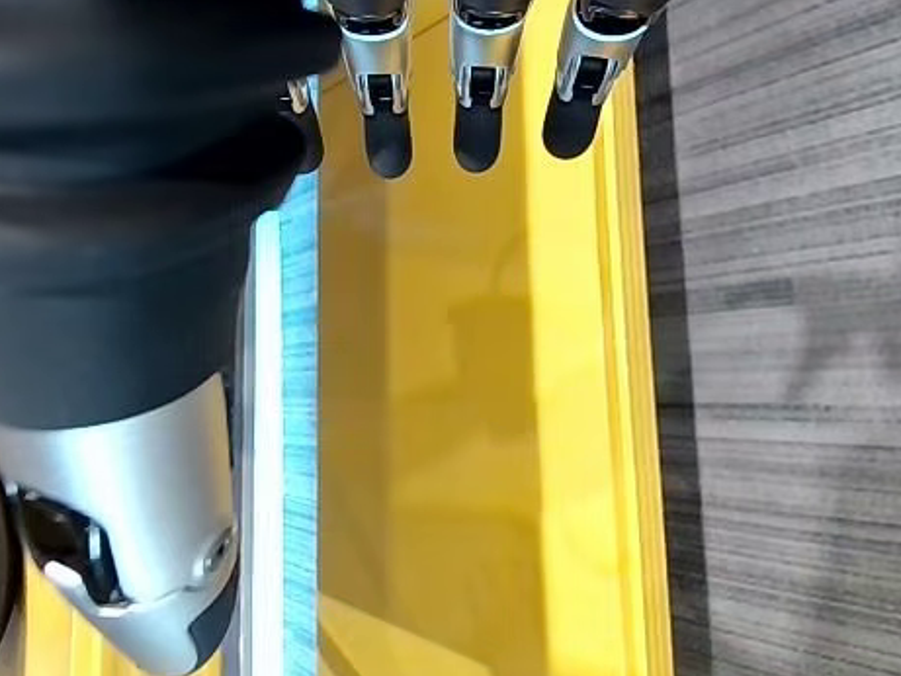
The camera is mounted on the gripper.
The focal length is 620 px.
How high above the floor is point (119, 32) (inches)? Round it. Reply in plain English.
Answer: Relative to the floor, the height of point (119, 32) is 24 inches.
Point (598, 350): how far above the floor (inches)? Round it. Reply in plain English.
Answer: Relative to the floor, the height of point (598, 350) is 8 inches.
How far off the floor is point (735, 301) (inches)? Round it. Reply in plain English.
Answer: Relative to the floor, the height of point (735, 301) is 0 inches.
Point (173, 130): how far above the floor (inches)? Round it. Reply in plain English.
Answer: Point (173, 130) is 24 inches above the floor.
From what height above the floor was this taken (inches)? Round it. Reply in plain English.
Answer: The camera is 24 inches above the floor.
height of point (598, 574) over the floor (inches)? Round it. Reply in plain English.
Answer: Relative to the floor, the height of point (598, 574) is 7 inches.
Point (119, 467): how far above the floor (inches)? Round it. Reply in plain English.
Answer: Relative to the floor, the height of point (119, 467) is 23 inches.
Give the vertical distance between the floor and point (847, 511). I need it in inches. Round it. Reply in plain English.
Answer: Point (847, 511) is 0 inches above the floor.
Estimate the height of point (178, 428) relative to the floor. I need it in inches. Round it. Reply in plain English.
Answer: Measured up from the floor, point (178, 428) is at 23 inches.
